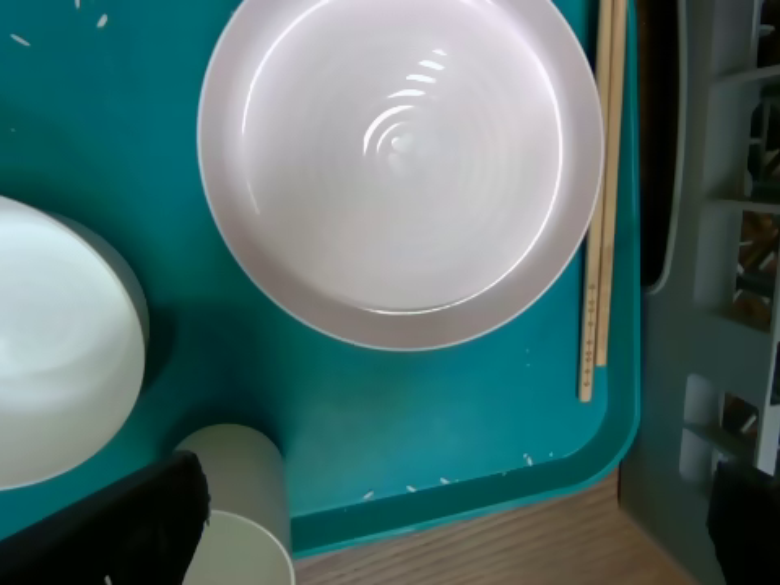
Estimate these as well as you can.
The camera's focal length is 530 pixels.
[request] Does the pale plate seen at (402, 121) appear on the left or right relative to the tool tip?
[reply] Pretty sure it's left.
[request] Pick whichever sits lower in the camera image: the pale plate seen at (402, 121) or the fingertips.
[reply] In the camera image, the fingertips appear lower than the pale plate seen at (402, 121).
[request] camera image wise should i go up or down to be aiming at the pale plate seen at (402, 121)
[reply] Move up in the image.
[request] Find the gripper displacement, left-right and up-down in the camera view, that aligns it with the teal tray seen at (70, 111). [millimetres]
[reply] Translate 166 millimetres to the left and 44 millimetres up.
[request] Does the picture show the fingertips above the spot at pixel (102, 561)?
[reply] Yes.
